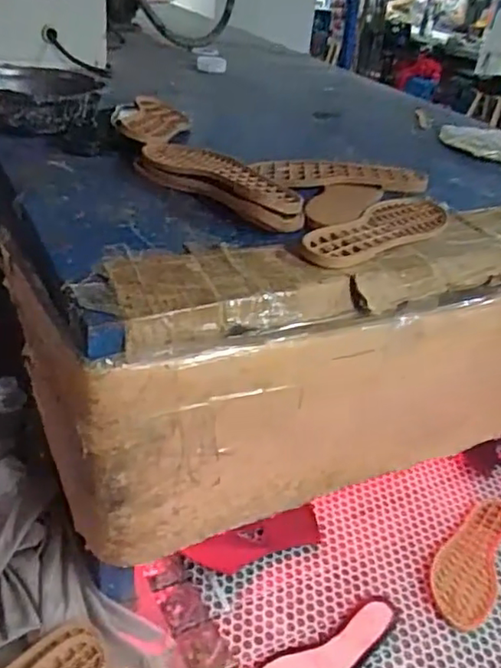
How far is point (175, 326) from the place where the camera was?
523 millimetres

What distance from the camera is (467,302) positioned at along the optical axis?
0.681 meters

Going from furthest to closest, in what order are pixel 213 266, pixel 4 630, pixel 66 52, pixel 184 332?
pixel 66 52, pixel 4 630, pixel 213 266, pixel 184 332

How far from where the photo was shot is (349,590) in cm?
78.7

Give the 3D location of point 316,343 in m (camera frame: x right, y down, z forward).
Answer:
(0.066, 0.010, 0.595)

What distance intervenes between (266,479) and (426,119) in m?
0.874

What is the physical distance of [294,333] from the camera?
1.898 ft

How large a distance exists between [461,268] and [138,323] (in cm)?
35.7

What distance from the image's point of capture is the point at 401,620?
2.476ft

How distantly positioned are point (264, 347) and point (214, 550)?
0.376 m

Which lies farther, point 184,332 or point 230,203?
point 230,203

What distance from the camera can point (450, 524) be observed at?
892 millimetres

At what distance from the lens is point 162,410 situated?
1.799 ft

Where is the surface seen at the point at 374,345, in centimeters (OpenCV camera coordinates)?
(12.9, 1.3, 62.7)

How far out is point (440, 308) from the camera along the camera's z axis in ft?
2.175

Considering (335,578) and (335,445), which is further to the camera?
(335,578)

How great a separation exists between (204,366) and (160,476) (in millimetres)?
129

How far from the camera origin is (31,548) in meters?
0.724

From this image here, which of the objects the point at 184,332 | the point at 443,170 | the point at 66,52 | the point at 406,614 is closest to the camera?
the point at 184,332

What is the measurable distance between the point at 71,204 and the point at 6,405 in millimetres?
416

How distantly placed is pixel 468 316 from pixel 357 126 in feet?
1.919

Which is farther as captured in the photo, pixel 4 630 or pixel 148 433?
pixel 4 630

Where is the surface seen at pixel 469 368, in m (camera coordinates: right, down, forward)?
(0.276, 0.044, 0.752)
